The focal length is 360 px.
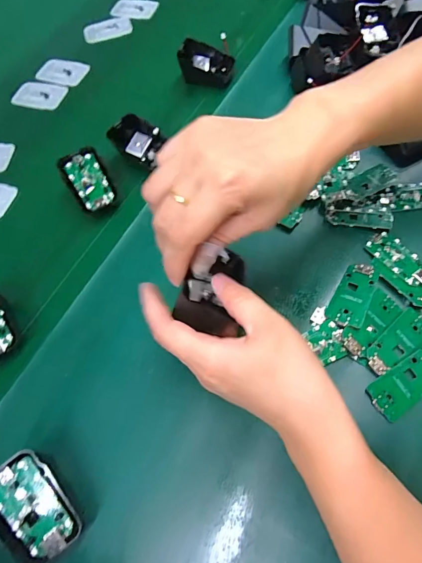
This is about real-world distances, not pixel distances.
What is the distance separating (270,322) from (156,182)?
0.108 metres

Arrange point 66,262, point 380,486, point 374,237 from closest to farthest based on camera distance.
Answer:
point 380,486 < point 374,237 < point 66,262

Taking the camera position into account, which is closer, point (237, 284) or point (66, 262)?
point (237, 284)

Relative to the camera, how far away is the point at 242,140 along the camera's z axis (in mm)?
202

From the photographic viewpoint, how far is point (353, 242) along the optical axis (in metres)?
0.330

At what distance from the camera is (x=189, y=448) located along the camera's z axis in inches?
11.41

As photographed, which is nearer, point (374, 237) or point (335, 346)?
point (335, 346)

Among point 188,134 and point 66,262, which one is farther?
point 66,262

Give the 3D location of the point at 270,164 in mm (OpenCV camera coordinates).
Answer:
(34, -65, 193)

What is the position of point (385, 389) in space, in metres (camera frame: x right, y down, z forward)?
(0.139, 0.085, 0.270)

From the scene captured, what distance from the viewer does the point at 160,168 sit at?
22.3 centimetres

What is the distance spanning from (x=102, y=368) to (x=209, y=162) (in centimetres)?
21.1

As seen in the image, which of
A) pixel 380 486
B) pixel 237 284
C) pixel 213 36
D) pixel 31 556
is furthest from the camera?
pixel 213 36

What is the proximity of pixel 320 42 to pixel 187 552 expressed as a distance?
483 millimetres

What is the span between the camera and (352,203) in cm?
34.3

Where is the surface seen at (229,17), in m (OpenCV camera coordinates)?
(0.033, -0.428, 0.569)

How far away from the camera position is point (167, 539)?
265 mm

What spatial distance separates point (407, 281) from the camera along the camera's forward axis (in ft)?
0.983

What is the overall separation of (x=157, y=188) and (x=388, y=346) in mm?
218

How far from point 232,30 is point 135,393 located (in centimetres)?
56.6

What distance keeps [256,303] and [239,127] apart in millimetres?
106

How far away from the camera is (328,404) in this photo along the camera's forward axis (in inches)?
7.46

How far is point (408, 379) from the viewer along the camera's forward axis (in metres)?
0.271
